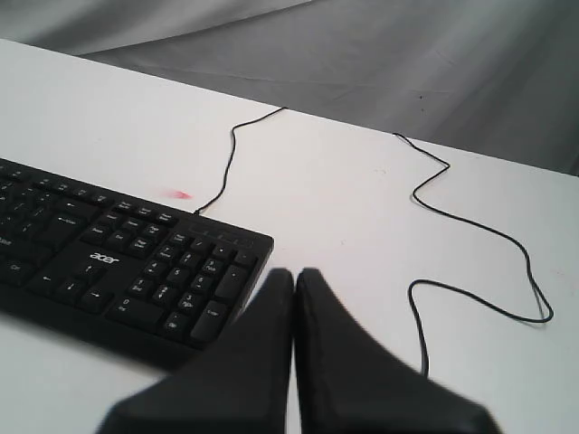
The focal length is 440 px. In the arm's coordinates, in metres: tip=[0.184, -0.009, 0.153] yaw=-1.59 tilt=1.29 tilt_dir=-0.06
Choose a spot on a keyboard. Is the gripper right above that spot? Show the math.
Keyboard: pixel (127, 263)
Where the gripper would land: below the picture
Gap right in the picture ≈ -0.101 m
Gap up in the picture ≈ 0.167 m
Picture right, in the arm's axes = (cos(yaw), sin(yaw)) = (cos(-1.59), sin(-1.59)) = (-0.019, -1.000)
Picture up, in the arm's axes = (-sin(yaw), cos(yaw)) = (1.000, -0.019)
Move = gap right × picture right + gap up × picture up = -0.101 × (-0.019, -1.000) + 0.167 × (1.000, -0.019) = (0.169, 0.098) m
New position = tip + move = (0.184, -0.009) + (0.169, 0.098) = (0.353, 0.089) m
Distance to move = √(0.169² + 0.098²) = 0.195 m
Lined up (within 0.02 m)? 0.195 ≥ 0.02, so no
